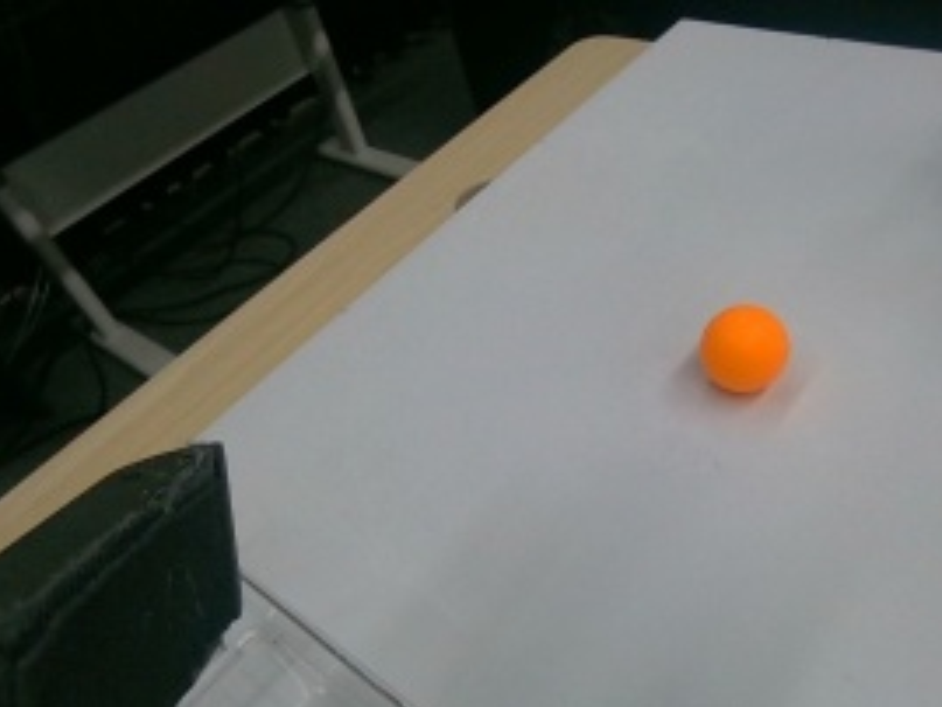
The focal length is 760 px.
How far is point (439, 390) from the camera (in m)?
0.407
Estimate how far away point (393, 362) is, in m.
0.428
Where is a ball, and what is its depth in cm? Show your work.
Position in the image: (744, 351)
Edge pixels: (698, 351), (789, 351)
Apparent size = 789 − 698 = 91 px
True size ≈ 4.0 cm
Depth = focal length × true size / apparent size = 760 × 4.0 / 91 = 33.4 cm
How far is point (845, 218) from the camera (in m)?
0.437
